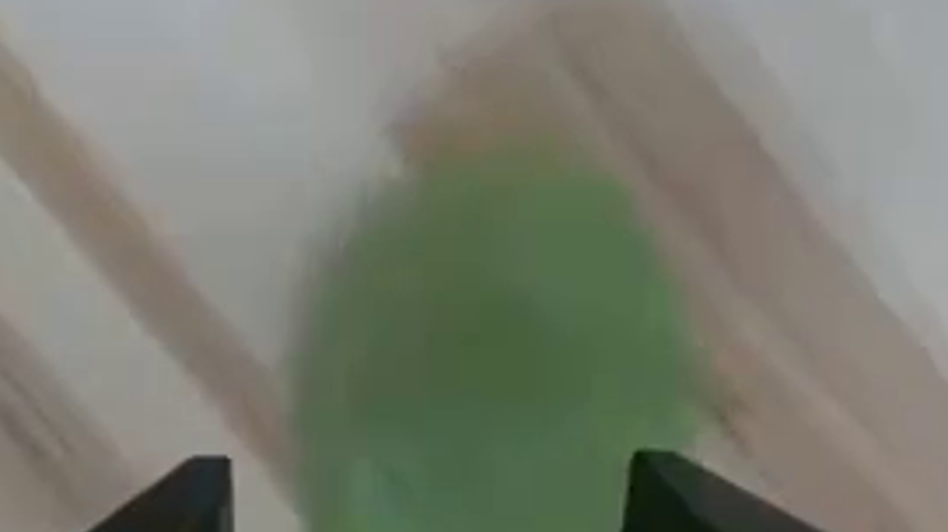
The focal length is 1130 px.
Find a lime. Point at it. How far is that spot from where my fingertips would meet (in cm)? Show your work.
Where the fingertips would meet: at (440, 508), depth: about 10.9 cm
Lime: at (491, 390), depth: about 16.4 cm
Ahead = object depth - fingertip depth = 16.4 - 10.9 = 5.5 cm
Right of the fingertips: about 1.3 cm
Down from the fingertips: about -0.8 cm
Straight-line distance = sqrt(ahead^2 + right^2 + down^2) = sqrt(5.5^2 + 1.3^2 + (-0.8)^2) = 5.7 cm
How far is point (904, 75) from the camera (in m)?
0.146
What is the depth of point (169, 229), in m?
0.162
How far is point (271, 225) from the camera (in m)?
0.160
